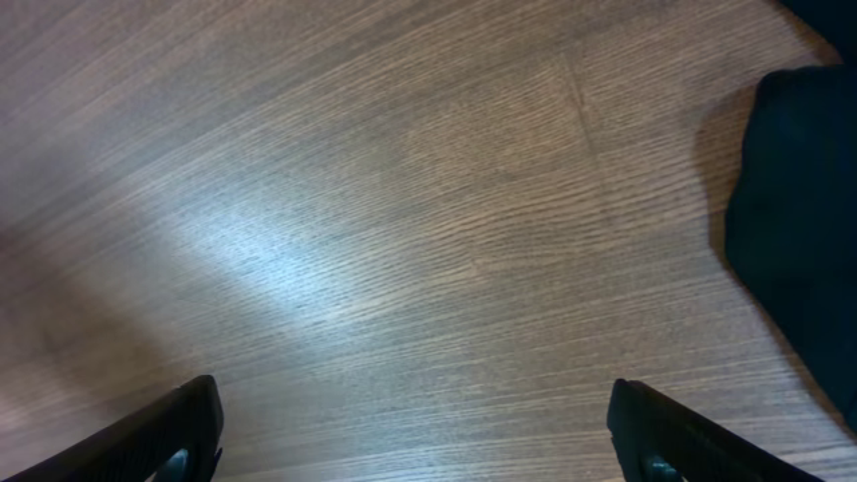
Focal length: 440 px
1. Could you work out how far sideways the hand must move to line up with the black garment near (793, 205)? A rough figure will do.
Right by 16 centimetres
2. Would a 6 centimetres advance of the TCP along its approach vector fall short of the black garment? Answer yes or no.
Yes
